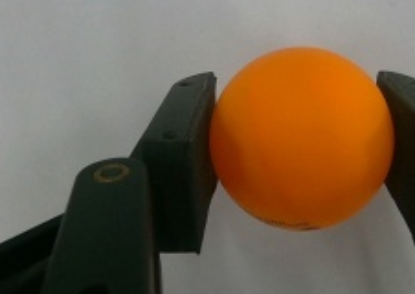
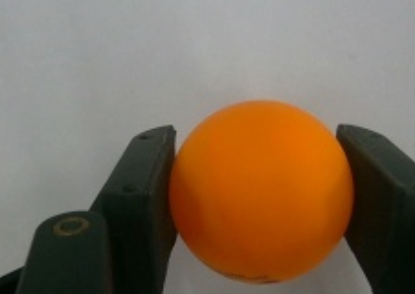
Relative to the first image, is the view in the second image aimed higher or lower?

higher

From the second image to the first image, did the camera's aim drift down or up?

down

